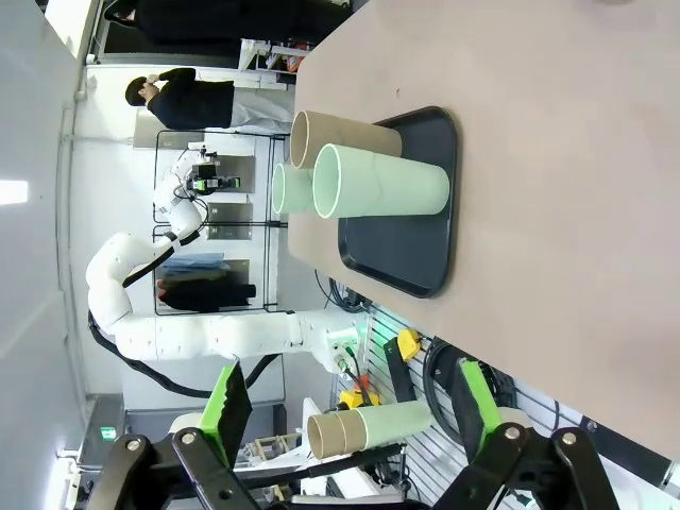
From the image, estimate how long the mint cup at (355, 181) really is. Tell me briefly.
Approximately 17.3 cm.
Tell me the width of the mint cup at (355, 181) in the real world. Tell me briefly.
About 7.1 cm across.
